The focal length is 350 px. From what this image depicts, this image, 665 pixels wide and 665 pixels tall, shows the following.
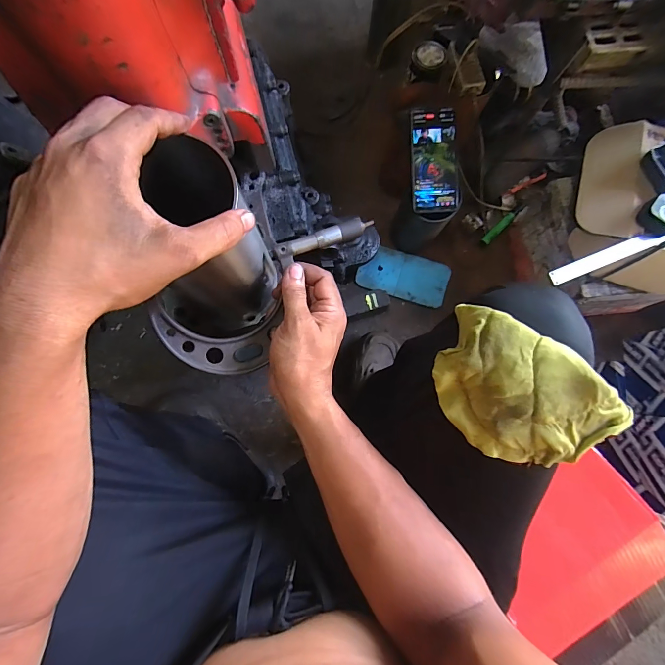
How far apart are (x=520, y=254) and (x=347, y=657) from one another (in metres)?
0.71

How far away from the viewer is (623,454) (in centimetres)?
53.6

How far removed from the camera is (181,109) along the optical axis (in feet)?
0.94

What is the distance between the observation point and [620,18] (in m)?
0.44

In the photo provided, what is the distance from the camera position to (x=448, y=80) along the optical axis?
26.15 inches

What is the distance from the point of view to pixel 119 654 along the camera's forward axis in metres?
0.30

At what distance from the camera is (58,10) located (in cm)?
19.5

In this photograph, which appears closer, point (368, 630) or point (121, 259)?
point (121, 259)

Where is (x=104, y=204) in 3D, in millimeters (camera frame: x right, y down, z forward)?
(-118, -66, 183)

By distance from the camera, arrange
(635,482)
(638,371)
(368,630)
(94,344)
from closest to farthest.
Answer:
(368,630) < (635,482) < (638,371) < (94,344)

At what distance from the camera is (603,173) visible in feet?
1.77

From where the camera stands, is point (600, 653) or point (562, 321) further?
point (600, 653)

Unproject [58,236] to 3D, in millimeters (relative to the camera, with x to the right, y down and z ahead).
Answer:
(-136, -48, 175)

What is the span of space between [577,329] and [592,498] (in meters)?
0.31

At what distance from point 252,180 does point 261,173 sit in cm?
1.4

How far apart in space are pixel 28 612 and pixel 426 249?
0.74 meters

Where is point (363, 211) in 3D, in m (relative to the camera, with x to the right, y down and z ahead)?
(0.068, -0.261, 0.760)

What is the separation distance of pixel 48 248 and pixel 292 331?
0.17 metres

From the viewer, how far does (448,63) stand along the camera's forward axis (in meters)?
0.67

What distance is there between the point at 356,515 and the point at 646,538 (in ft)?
1.39

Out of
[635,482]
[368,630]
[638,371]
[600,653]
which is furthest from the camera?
[638,371]

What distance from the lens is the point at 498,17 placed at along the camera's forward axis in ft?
2.39

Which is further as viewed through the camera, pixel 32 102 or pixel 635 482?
pixel 635 482
